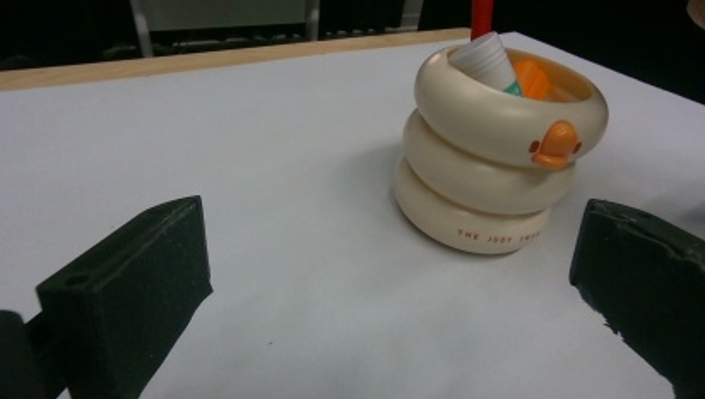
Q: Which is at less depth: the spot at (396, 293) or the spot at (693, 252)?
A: the spot at (693, 252)
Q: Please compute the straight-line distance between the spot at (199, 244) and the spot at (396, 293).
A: 13.8 centimetres
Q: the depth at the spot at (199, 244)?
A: 8.1 centimetres
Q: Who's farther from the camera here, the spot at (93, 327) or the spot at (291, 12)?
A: the spot at (291, 12)
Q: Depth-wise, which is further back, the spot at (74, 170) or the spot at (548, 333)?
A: the spot at (74, 170)
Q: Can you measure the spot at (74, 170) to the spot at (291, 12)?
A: 173.4 centimetres
